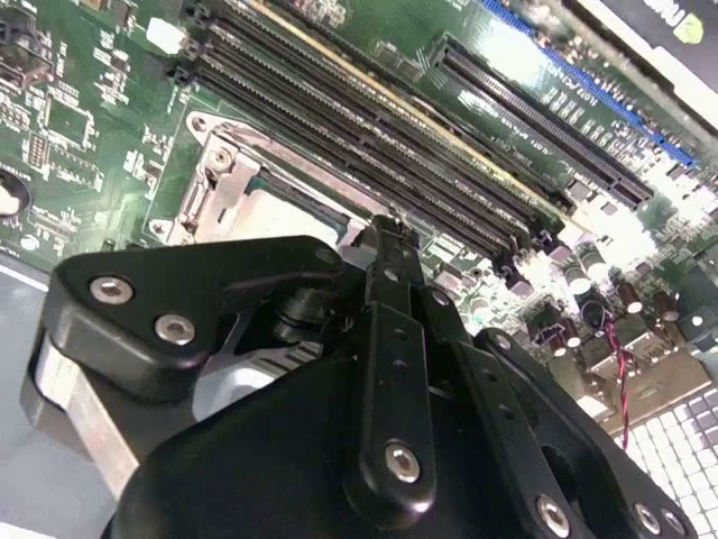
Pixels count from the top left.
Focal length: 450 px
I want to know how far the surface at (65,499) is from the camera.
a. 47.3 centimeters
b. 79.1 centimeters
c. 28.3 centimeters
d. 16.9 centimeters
d.

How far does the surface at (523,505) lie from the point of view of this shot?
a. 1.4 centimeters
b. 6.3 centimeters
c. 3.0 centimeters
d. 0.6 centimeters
b.

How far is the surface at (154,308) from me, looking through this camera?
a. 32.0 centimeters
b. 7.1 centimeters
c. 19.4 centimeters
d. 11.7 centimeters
b.

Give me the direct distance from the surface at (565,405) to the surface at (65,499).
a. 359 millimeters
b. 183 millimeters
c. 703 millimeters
b.

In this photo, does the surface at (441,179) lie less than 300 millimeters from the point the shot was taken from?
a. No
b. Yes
b.

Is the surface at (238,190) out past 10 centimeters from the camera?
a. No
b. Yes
b.

